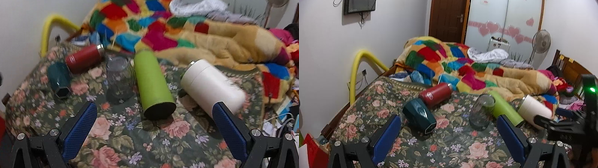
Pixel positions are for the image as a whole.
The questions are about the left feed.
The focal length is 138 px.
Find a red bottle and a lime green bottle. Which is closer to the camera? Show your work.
Red bottle: pixel (83, 58), depth ≈ 37.8 cm
Lime green bottle: pixel (154, 83), depth ≈ 28.0 cm
Compare the depths: 28.0 < 37.8
Closer: lime green bottle
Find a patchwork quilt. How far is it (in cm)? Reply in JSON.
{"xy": [180, 33], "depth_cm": 71.2}
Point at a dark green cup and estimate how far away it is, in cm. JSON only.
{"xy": [59, 79], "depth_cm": 30.1}
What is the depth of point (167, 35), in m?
0.702
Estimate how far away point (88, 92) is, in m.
0.339
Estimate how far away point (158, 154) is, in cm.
22.3
